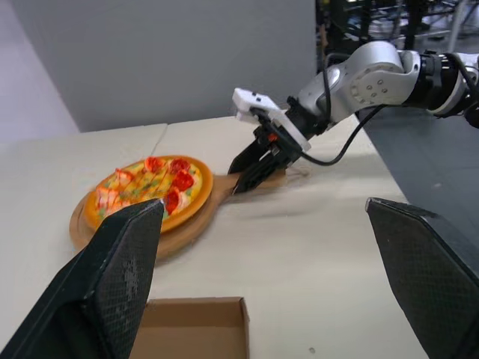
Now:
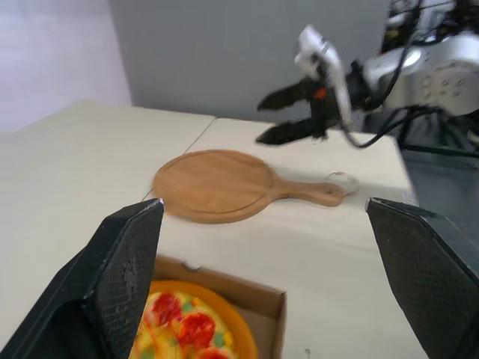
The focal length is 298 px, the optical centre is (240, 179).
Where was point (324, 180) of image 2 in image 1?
hidden
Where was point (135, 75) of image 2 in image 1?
[73, 99]
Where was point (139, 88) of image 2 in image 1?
[81, 112]
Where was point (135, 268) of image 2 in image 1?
on the gripper
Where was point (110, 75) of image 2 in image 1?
[46, 104]
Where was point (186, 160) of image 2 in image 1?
hidden
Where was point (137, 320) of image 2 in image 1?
on the gripper
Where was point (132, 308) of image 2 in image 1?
on the gripper
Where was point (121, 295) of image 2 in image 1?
on the gripper
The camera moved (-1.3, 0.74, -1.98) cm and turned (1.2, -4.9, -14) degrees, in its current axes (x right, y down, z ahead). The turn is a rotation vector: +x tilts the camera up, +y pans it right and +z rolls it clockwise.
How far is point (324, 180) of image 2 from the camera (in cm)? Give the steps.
Same point in image 1: hidden, so can't triangulate
Estimated depth ≈ 47.5 cm
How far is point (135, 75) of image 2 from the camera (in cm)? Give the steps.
Same point in image 1: (73, 99)
Lens distortion: small
Without the rotation = (73, 99) rotated by (-1.2, 4.9, 14) degrees = (128, 75)
Parallax in x = 128 - 135 = -7 px, too small to triangulate
Estimated depth ≈ 81.1 cm
